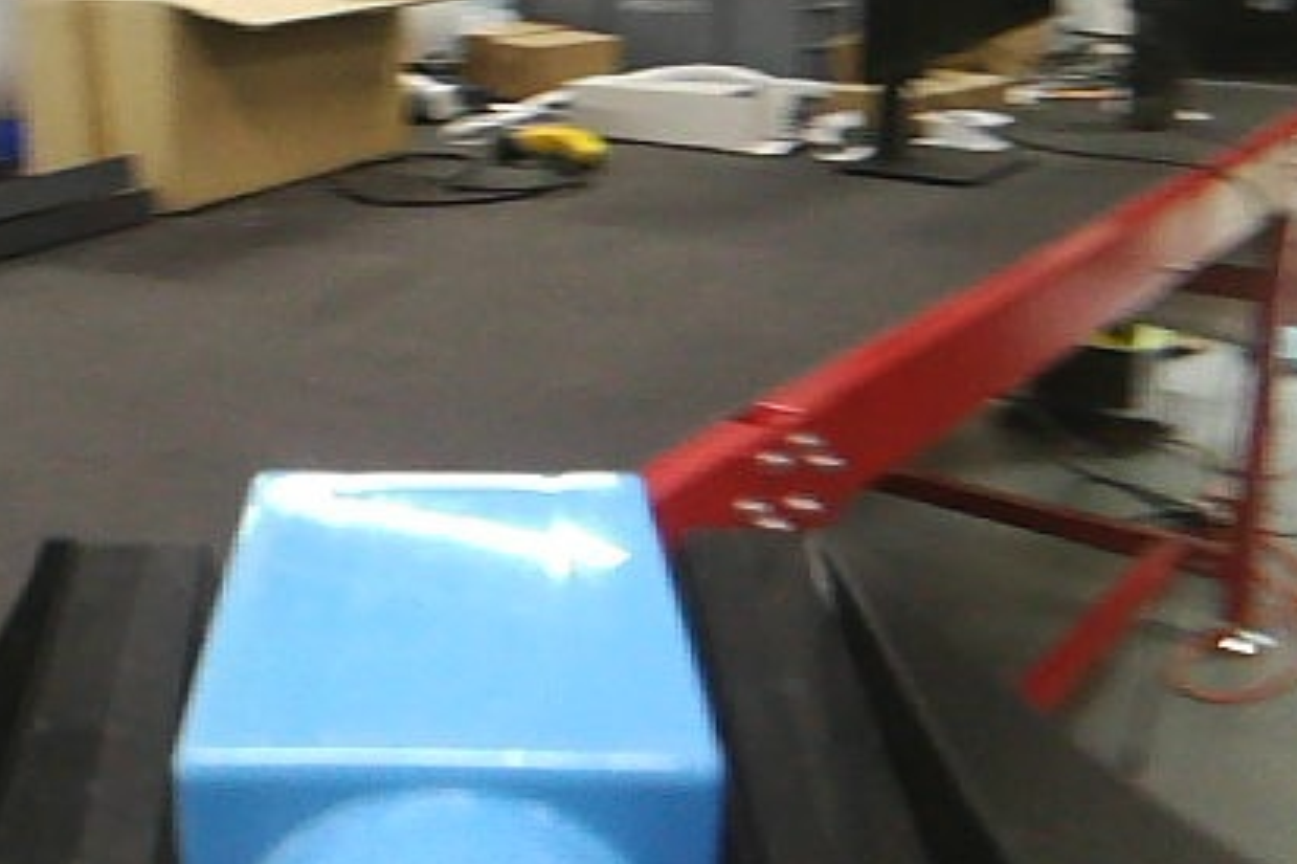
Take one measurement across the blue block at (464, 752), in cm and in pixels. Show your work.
Physical size ≈ 3.2 cm
Opposite edges: (177, 752), (720, 752)
Apparent size = 720 - 177 = 543 px
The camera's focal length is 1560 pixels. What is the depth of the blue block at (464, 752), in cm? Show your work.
Distance from the camera = focal length * physical size / apparent size = 1560 * 3.2 / 543 = 9.2 cm
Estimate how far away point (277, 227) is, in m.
1.818
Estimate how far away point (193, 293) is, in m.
1.557
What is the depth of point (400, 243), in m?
1.702
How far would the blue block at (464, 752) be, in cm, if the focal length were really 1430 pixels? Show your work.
Distance from the camera = focal length * physical size / apparent size = 1430 * 3.2 / 543 = 8.4 cm
